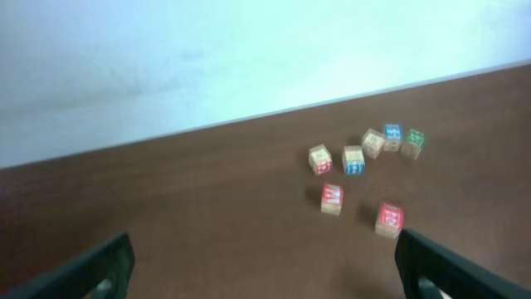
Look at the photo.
Measured from the fingertips, the red-lettered cube located at (x=333, y=191) is 13.8 inches away.
